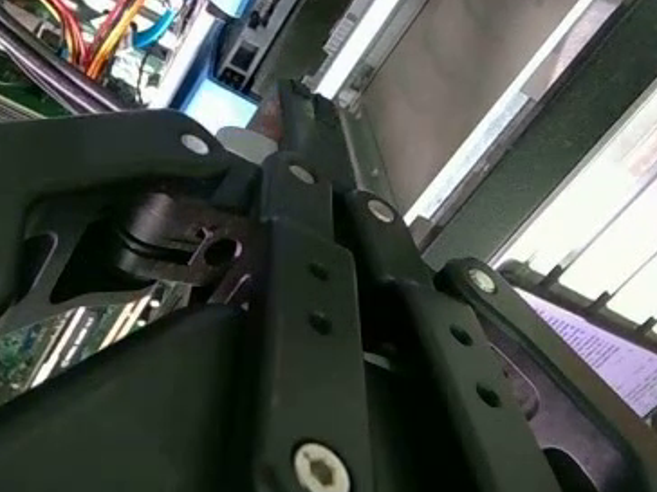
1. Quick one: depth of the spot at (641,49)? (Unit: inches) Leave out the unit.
7
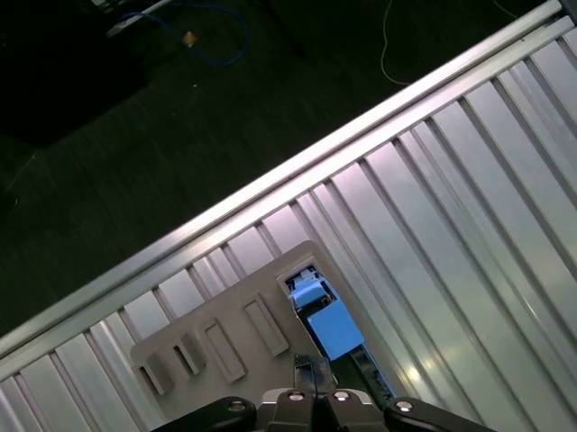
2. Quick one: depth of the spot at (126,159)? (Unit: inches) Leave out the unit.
46
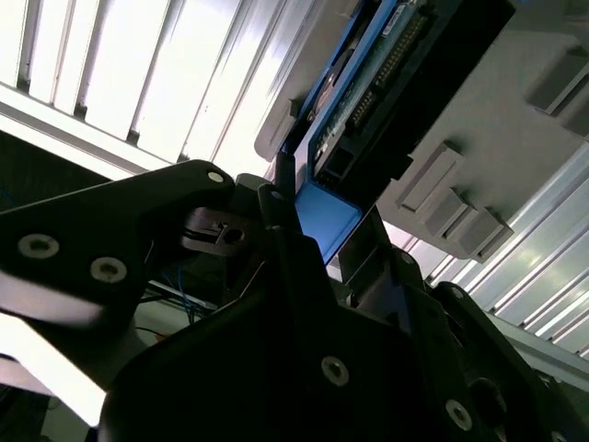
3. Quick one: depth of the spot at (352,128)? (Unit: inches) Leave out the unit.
4
